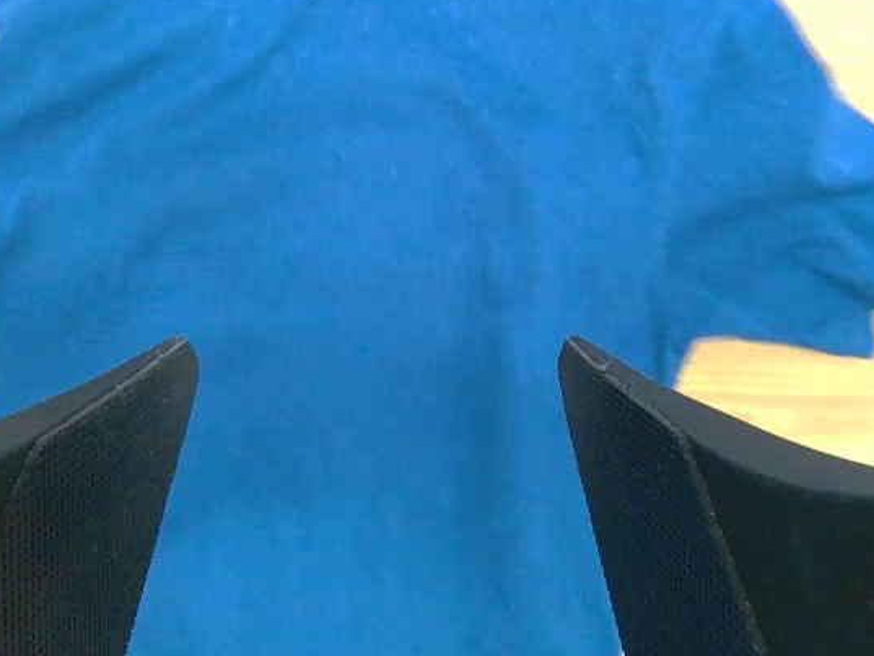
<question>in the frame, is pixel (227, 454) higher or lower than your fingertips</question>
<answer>lower</answer>
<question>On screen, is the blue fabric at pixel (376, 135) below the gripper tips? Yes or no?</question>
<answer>no</answer>
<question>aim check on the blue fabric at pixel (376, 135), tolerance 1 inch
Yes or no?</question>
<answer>no</answer>
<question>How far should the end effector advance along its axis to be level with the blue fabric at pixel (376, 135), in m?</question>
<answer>0.161 metres</answer>
